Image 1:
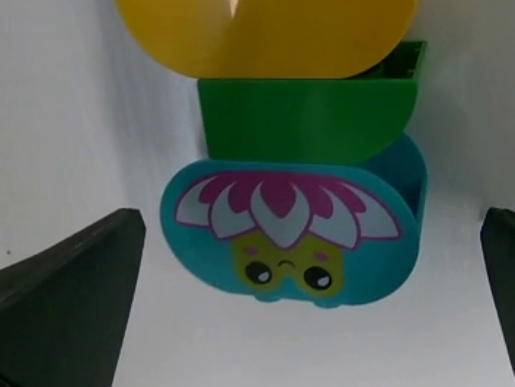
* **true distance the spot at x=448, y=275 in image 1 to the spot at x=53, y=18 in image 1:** 133 mm
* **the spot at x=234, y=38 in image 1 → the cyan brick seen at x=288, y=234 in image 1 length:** 47 mm
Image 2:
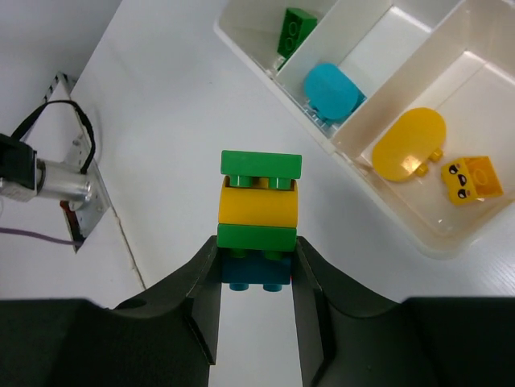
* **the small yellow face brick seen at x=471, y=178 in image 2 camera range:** 223 mm
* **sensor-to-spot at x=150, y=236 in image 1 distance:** 191 mm
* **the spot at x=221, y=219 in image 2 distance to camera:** 126 mm
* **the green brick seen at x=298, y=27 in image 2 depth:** 334 mm
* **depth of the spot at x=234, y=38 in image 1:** 112 mm
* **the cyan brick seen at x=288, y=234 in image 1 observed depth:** 134 mm
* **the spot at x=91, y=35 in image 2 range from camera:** 731 mm
